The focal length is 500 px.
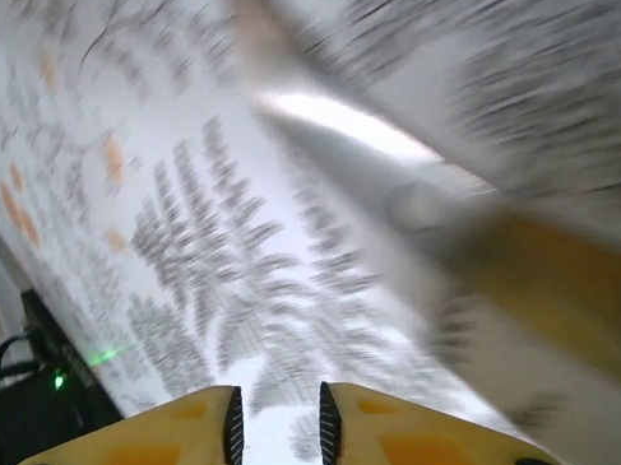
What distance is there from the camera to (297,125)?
0.344 feet

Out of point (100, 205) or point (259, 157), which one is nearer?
point (259, 157)

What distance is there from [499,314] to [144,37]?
11.6 centimetres

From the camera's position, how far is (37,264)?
345mm

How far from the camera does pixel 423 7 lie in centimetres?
7.6

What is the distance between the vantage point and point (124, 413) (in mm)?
310

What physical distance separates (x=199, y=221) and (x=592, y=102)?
0.111 metres

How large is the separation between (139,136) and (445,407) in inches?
4.76

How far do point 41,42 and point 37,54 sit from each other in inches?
0.42

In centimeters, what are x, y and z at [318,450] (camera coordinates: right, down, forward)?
(0.2, 6.4, 14.7)

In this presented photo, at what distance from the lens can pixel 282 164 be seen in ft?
0.372

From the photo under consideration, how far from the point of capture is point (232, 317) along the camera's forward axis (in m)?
0.157

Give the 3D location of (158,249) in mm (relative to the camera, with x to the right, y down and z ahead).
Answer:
(-56, 6, 180)

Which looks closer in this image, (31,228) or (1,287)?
(31,228)

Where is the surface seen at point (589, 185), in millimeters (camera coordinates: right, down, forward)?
(37, -6, 69)

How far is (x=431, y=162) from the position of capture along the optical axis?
0.085 m

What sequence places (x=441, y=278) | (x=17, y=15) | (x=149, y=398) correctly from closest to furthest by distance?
(x=441, y=278), (x=17, y=15), (x=149, y=398)

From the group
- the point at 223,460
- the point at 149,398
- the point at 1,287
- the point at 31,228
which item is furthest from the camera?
the point at 1,287

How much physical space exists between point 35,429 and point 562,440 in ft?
1.085

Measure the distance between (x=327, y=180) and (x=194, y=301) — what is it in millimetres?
89

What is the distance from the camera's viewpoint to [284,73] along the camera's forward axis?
102 millimetres

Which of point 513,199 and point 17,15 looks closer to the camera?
point 513,199

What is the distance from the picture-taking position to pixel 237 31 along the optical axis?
108mm
